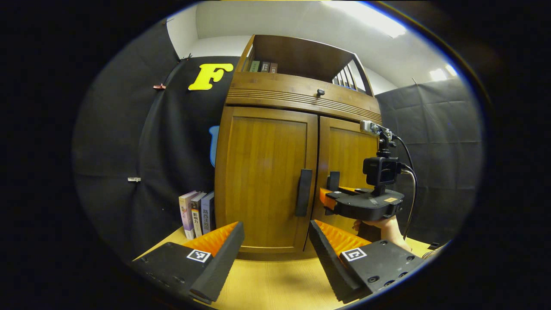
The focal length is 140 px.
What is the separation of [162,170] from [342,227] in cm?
102.2

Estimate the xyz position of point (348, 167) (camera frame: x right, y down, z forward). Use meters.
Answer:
(0.245, 0.039, 0.401)

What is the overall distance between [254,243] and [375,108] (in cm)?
73.6

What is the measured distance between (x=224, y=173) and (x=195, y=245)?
29.0 cm

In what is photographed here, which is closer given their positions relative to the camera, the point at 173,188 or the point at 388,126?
the point at 173,188

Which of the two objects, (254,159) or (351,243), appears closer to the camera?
(351,243)

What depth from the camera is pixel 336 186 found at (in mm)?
365

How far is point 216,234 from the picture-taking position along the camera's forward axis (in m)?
0.106

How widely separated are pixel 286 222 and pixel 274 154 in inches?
9.47

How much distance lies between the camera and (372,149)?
410 millimetres

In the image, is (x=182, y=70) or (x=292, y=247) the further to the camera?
(x=182, y=70)

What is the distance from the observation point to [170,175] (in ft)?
2.275

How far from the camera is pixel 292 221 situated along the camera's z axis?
1.263ft

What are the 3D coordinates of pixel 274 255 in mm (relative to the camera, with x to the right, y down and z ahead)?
(4, 443, 420)

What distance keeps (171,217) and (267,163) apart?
858mm

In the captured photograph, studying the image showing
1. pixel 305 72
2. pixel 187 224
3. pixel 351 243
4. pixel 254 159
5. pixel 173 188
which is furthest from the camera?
pixel 305 72

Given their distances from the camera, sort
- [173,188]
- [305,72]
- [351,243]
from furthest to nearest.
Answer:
[305,72] → [173,188] → [351,243]

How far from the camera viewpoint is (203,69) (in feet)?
2.475

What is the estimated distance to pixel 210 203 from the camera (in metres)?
0.483

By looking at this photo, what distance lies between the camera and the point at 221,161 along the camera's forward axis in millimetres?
357

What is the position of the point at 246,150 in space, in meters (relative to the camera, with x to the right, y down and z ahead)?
(-0.073, -0.023, 0.373)

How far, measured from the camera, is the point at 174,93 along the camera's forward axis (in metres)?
0.692

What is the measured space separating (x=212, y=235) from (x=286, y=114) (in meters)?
0.373
